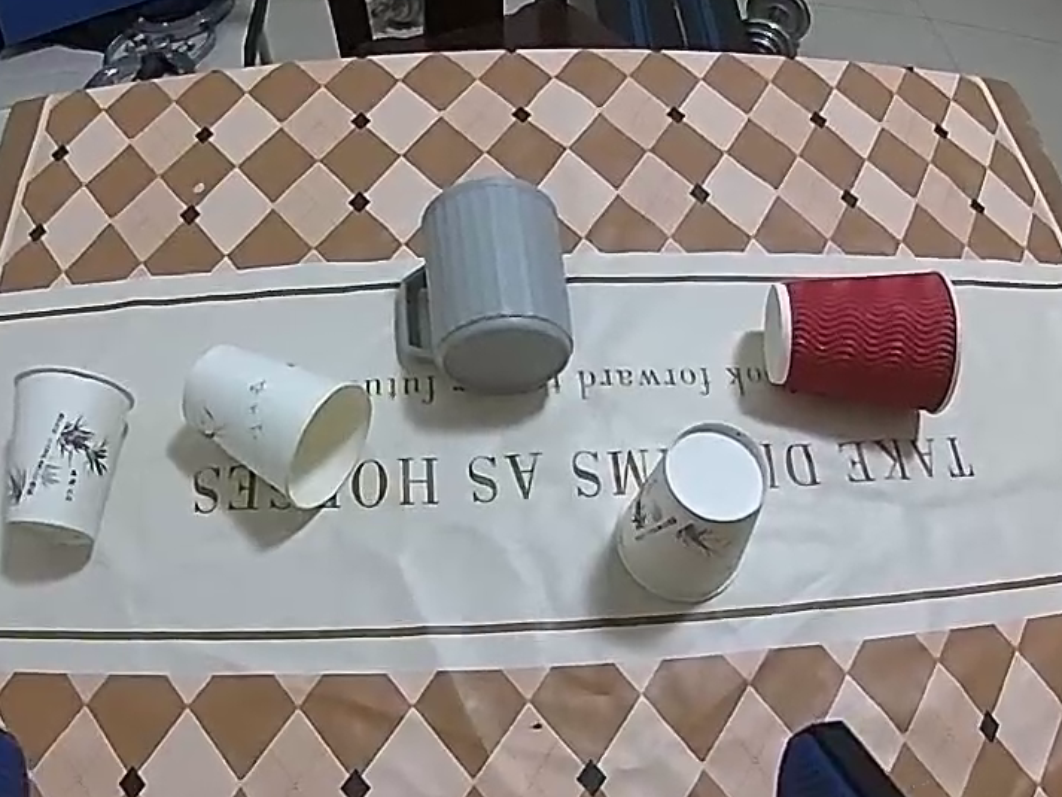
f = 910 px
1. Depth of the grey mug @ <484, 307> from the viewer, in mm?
Roughly 482 millimetres.
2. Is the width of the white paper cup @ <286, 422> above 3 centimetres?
yes
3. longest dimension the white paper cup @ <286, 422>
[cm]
Around 10.7 centimetres, longest side.
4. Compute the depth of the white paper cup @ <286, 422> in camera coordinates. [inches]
The camera is 18.4 inches from the white paper cup @ <286, 422>.
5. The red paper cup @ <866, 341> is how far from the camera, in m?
Approximately 0.471 metres.
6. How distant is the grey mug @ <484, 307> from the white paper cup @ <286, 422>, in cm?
roughly 12.2 centimetres
